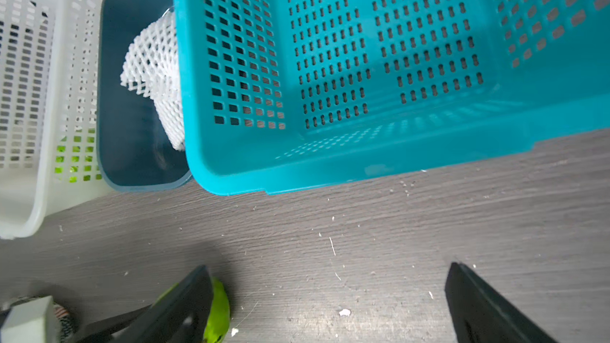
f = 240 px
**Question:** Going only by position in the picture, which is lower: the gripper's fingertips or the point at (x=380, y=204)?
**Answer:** the gripper's fingertips

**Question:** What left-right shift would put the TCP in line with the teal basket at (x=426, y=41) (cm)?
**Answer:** right 8.0 cm

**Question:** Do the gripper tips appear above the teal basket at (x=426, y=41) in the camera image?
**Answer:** no

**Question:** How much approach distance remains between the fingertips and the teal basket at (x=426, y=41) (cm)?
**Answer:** 17.0 cm

